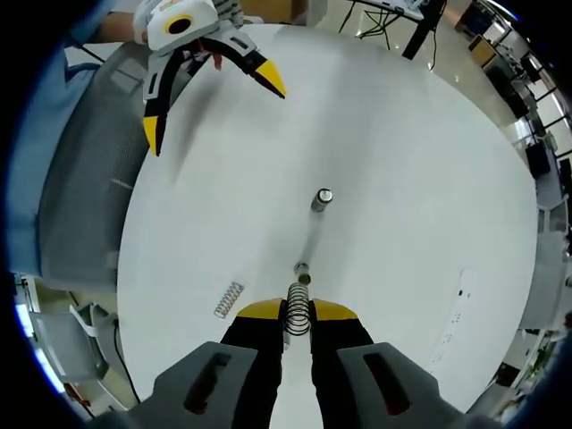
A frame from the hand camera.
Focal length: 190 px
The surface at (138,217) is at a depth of 0.219 metres.
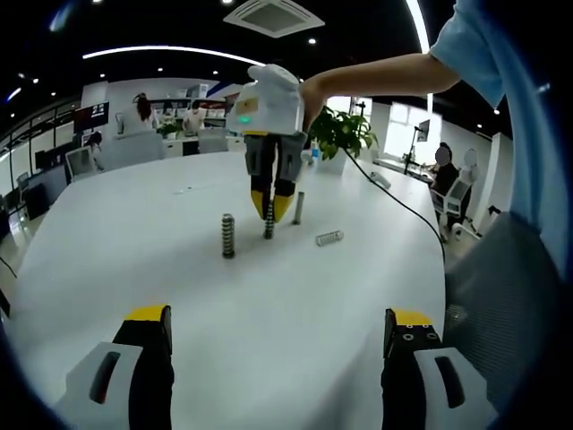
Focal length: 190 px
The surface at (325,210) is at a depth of 0.419 metres.
